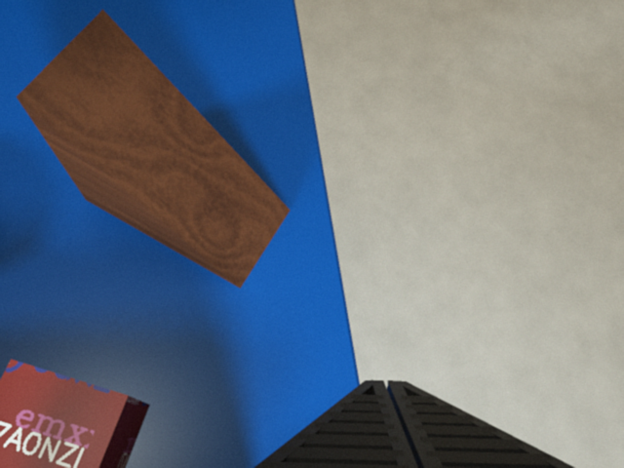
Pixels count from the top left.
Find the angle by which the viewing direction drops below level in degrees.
~67°
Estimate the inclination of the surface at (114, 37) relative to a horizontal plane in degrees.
~43°
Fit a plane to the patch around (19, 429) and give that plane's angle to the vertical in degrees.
~90°
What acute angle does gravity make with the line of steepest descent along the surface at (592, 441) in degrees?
~90°
